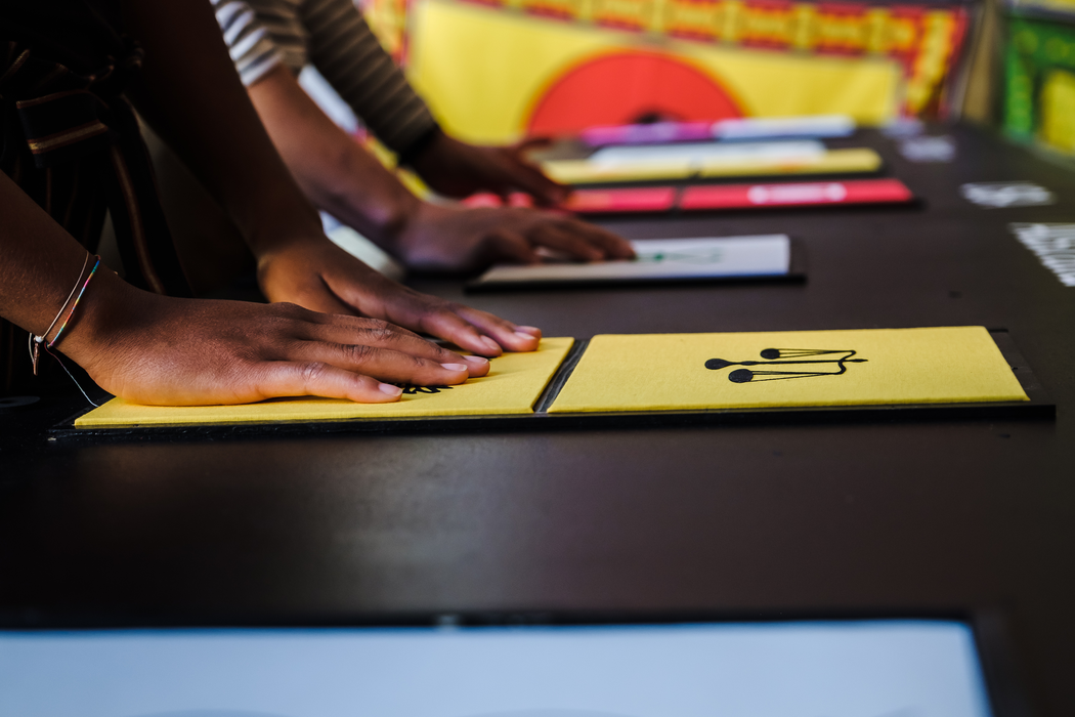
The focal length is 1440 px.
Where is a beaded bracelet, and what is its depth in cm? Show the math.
Location: (67, 319)
Edge pixels: (34, 374), (99, 256)
Size in pixels = √((99 − 34)² + (374 − 256)²) = 135 px
Real size ≈ 5.5 cm
Depth = focal length × real size / size in pixels = 1440 × 5.5 / 135 = 58.7 cm
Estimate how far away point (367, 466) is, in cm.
53.3
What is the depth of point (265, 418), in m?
0.562
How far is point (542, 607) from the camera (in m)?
0.458
